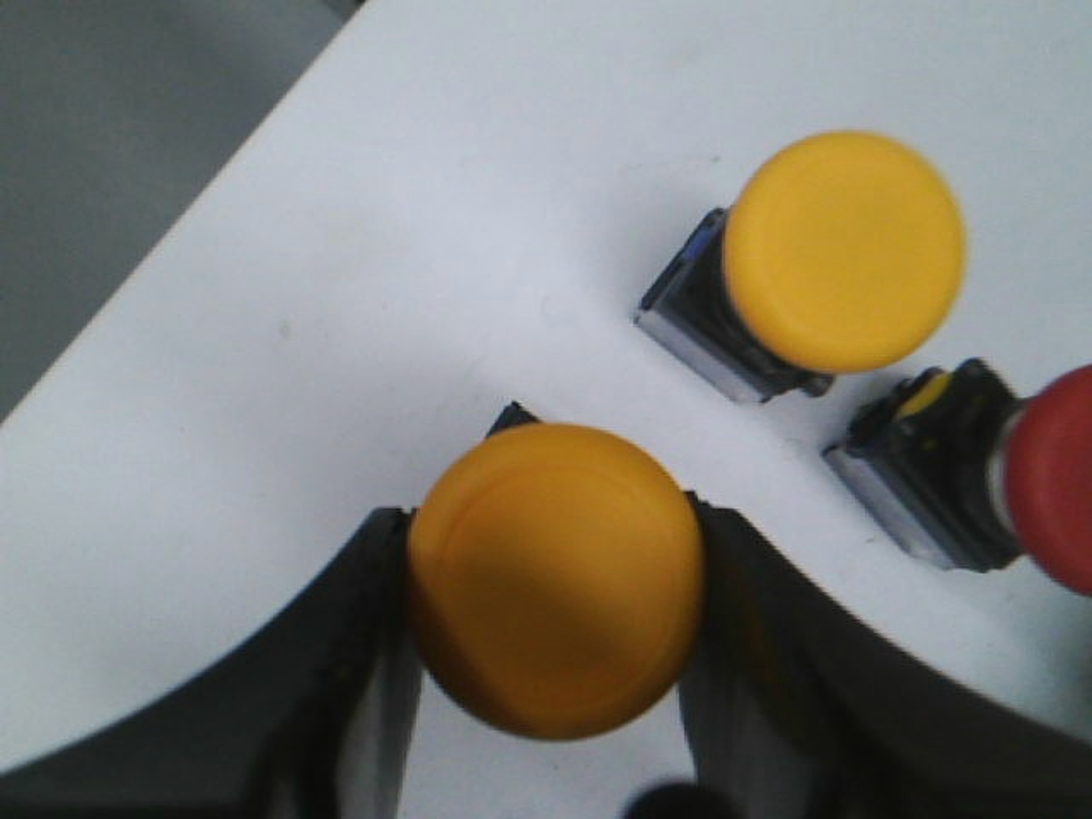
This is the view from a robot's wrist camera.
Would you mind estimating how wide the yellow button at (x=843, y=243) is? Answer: Around 38 mm across.
